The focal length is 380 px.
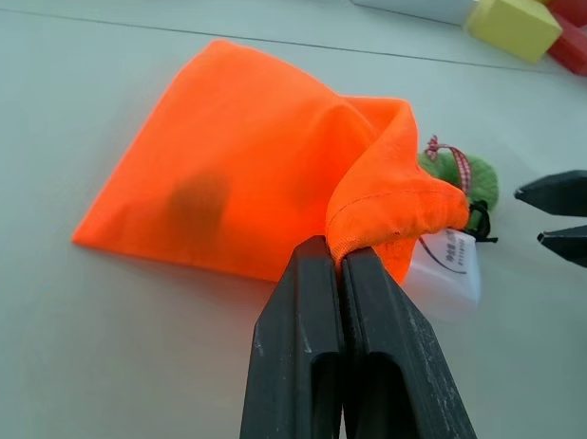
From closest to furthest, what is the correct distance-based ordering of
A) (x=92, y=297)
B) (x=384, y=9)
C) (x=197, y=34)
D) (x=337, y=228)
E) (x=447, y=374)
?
(x=447, y=374) → (x=337, y=228) → (x=92, y=297) → (x=197, y=34) → (x=384, y=9)

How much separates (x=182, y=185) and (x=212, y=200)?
14 millimetres

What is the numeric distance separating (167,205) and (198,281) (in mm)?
32

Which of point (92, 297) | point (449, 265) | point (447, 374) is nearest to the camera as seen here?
point (447, 374)

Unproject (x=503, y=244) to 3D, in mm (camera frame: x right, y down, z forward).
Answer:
(133, 16, 235)

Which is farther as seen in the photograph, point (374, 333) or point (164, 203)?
point (164, 203)

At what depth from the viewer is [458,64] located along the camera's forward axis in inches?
15.81

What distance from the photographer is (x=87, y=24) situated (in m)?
0.232

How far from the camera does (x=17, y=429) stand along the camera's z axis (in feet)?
0.344

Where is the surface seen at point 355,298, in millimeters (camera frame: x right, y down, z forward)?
(11, 14, 68)

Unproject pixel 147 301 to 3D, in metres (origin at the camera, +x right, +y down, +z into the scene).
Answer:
(-0.054, 0.030, 0.137)

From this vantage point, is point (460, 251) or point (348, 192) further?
point (460, 251)

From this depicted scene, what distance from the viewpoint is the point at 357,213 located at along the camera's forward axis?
89mm

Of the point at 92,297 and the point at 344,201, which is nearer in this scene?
the point at 344,201

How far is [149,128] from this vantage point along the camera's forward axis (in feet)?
0.569

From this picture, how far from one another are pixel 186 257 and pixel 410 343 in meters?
0.104

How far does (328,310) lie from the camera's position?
0.065 metres

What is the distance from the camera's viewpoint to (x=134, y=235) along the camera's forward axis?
0.144 meters

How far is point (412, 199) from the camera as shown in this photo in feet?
0.325

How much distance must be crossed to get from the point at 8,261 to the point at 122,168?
54 mm

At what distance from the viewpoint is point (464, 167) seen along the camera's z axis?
0.218 meters

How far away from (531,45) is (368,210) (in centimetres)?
53.9

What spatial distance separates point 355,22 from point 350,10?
2.3 centimetres
